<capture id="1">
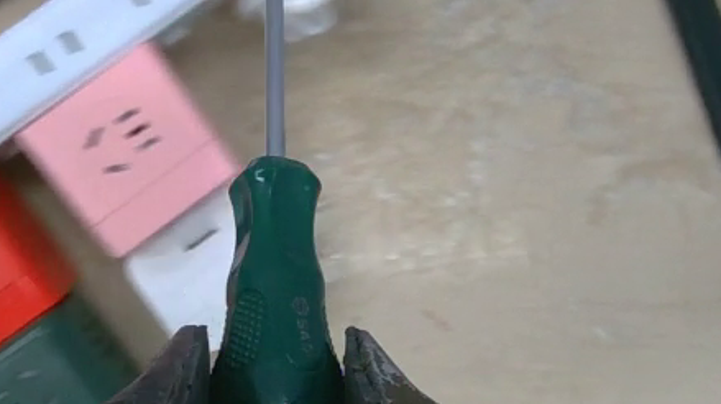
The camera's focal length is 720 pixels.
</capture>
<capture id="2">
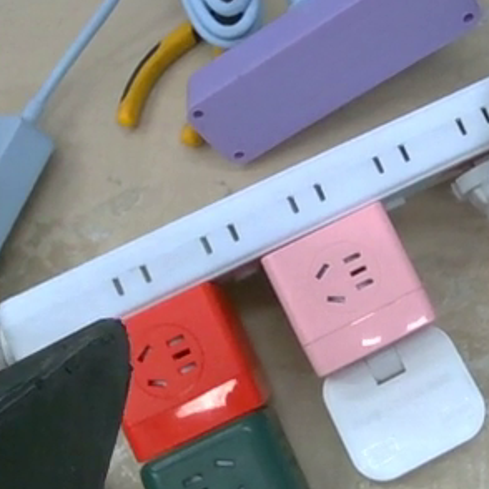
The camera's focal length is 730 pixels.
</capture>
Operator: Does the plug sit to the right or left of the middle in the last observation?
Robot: right
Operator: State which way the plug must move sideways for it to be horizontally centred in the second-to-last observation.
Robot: right
